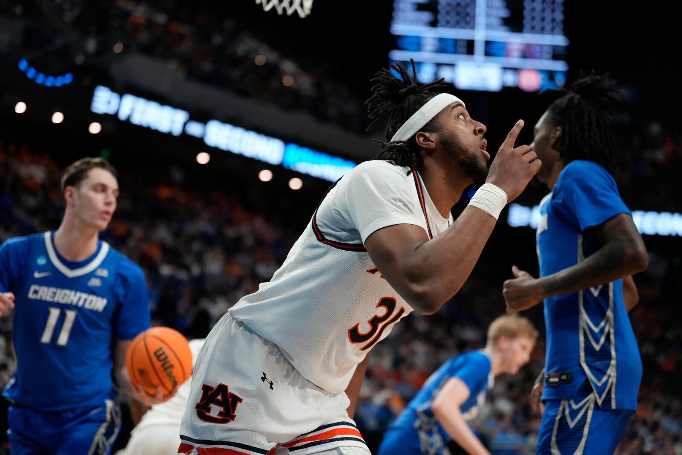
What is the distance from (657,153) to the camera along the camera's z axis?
18094 mm

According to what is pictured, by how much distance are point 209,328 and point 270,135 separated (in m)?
5.34

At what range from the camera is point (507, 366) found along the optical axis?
5.56 metres

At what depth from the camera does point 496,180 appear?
2.30 meters

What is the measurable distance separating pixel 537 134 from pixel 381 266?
73.2 inches

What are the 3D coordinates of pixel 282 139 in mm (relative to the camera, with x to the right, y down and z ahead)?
(-1363, -2057, 15875)

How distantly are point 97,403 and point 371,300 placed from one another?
8.01 ft

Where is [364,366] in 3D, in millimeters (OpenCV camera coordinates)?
(103, 606, 2945)

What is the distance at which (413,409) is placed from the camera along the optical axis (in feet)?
16.8

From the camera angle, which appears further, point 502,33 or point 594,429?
point 502,33

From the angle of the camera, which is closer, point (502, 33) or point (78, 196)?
point (78, 196)

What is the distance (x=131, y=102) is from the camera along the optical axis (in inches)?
528

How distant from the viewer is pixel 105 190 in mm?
4484

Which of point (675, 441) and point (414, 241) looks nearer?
point (414, 241)

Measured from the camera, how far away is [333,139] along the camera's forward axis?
54.4 ft

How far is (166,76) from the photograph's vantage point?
546 inches

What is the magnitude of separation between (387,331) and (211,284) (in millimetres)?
11213

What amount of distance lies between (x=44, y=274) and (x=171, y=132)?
34.3 feet

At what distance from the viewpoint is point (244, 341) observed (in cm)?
246

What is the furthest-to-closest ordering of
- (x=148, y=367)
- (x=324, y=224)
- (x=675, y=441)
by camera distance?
(x=675, y=441) > (x=148, y=367) > (x=324, y=224)

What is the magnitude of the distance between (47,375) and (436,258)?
115 inches

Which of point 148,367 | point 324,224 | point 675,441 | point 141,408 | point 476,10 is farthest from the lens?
point 476,10

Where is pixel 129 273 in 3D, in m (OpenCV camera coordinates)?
(-1.37, 0.30, 4.40)
